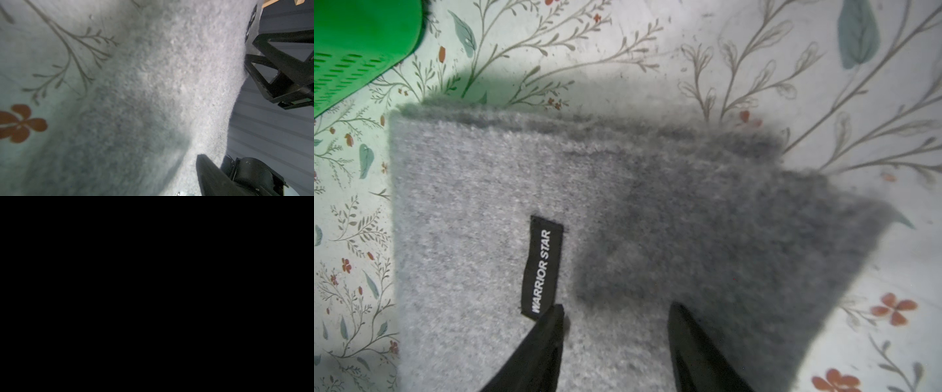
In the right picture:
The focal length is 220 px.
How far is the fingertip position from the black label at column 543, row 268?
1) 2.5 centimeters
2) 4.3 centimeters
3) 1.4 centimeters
2
